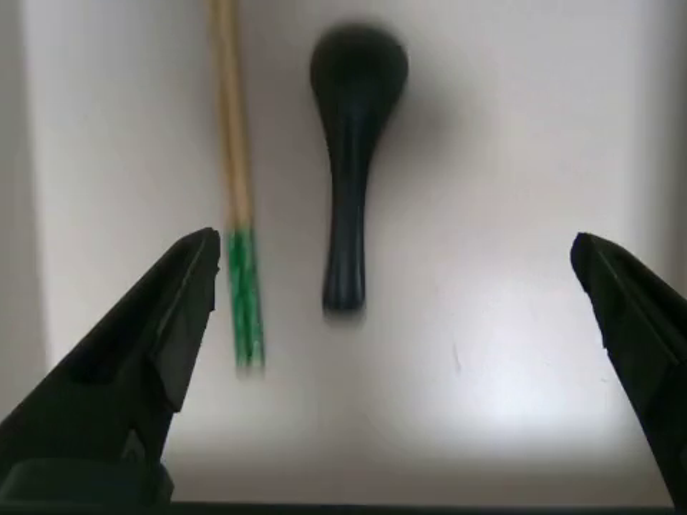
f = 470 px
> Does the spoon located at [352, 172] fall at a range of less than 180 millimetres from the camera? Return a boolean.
False
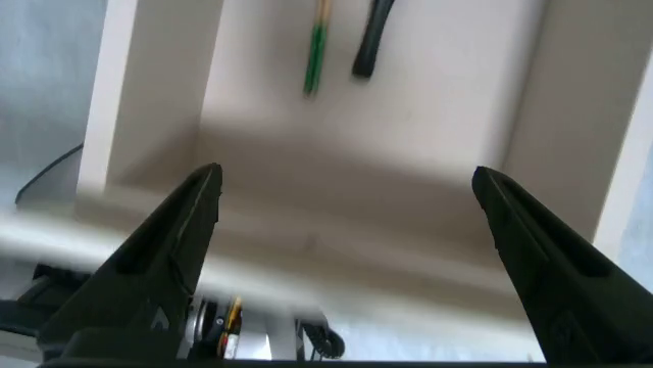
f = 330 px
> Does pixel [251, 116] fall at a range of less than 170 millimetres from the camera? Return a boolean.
False
